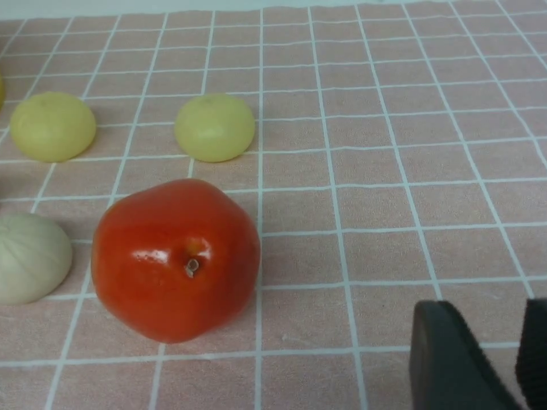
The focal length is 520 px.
### Is the spot at column 523, row 362 further back in the scene than the spot at column 383, row 392? Write 1 for yes and 0 for no.
0

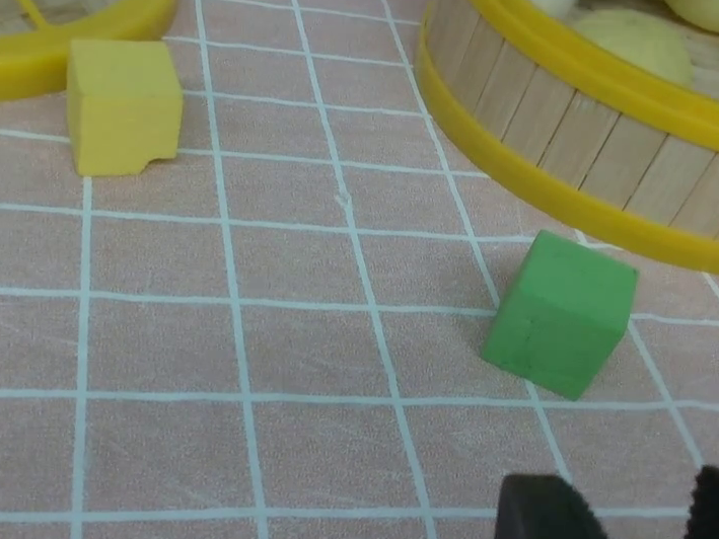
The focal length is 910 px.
### Is the spot at column 716, row 527 further back in the scene than the spot at column 10, row 136? Write 1 for yes and 0 for no.
0

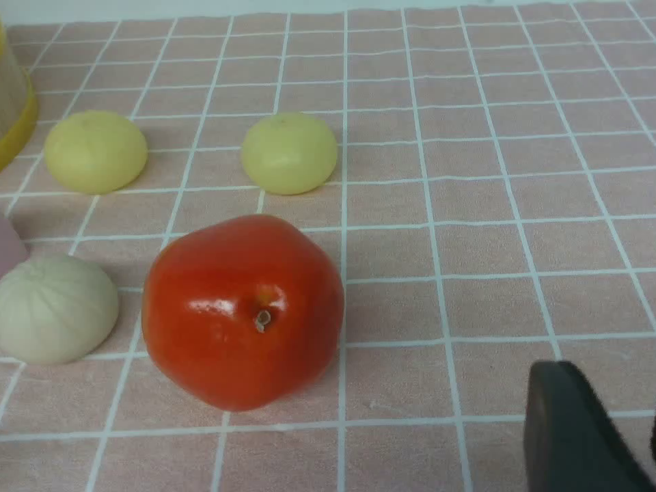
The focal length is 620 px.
### Is the spot at column 80, row 138 further back in the scene than the spot at column 624, row 20? Write 1 for yes and 0 for no.
0

